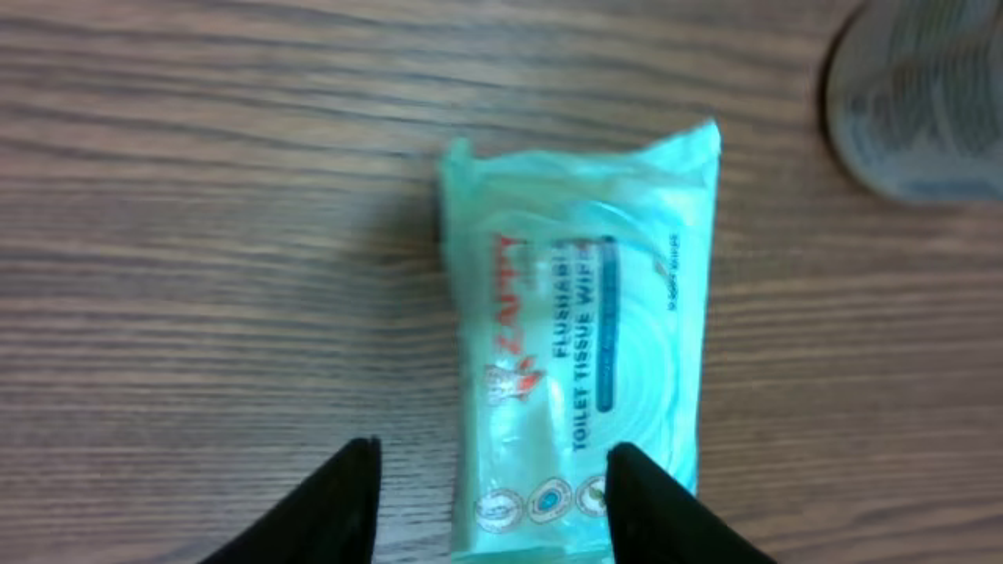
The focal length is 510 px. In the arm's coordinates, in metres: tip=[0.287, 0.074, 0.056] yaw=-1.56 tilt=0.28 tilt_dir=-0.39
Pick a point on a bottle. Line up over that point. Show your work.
Bottle: at (914, 83)
Spot straight below the gripper: (480, 389)
Error right in the picture ≈ 0.109 m
Error up in the picture ≈ 0.079 m
Picture right, in the arm's axes = (cos(yaw), sin(yaw)) = (cos(-1.56), sin(-1.56)) = (0.011, -1.000)
Picture up, in the arm's axes = (-sin(yaw), cos(yaw)) = (1.000, 0.011)
Move = error right × picture right + error up × picture up = 0.109 × (0.011, -1.000) + 0.079 × (1.000, 0.011) = (0.080, -0.108) m
New position = tip + move = (0.287, 0.074) + (0.080, -0.108) = (0.367, -0.034) m
Length of the move = √(0.080² + (-0.108)²) = 0.134 m
Lined up before moving (within 0.02 m)? 0.134 ≥ 0.02, so no
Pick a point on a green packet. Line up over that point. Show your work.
Green packet: at (575, 229)
Spot straight below the gripper: (480, 389)
Error right in the picture ≈ 0.024 m
Error up in the picture ≈ 0.042 m
Picture right, in the arm's axes = (cos(yaw), sin(yaw)) = (cos(-1.56), sin(-1.56)) = (0.011, -1.000)
Picture up, in the arm's axes = (-sin(yaw), cos(yaw)) = (1.000, 0.011)
Move = error right × picture right + error up × picture up = 0.024 × (0.011, -1.000) + 0.042 × (1.000, 0.011) = (0.042, -0.024) m
New position = tip + move = (0.287, 0.074) + (0.042, -0.024) = (0.329, 0.050) m
Length of the move = √(0.042² + (-0.024)²) = 0.048 m
Lined up before moving (within 0.02 m)? 0.048 ≥ 0.02, so no
